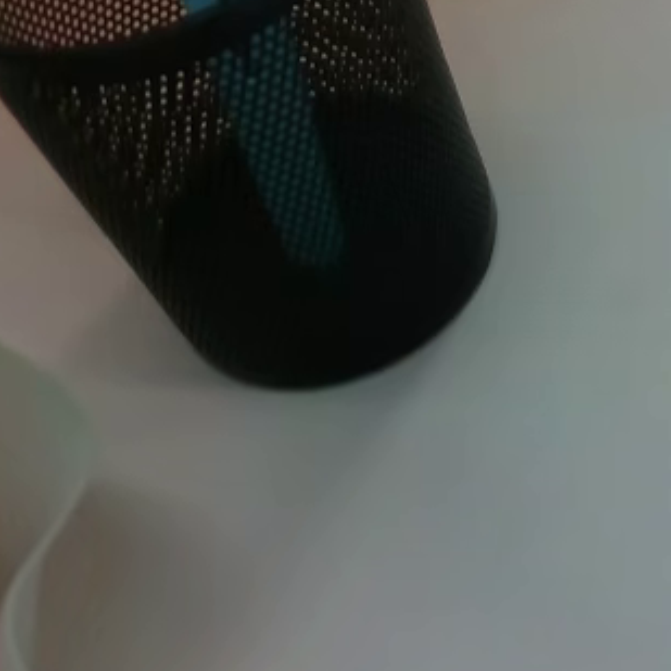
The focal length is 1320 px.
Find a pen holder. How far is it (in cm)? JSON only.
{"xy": [270, 150], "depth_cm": 23.2}
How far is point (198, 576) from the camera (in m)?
0.270
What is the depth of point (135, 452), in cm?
29.0
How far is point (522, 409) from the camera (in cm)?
27.5
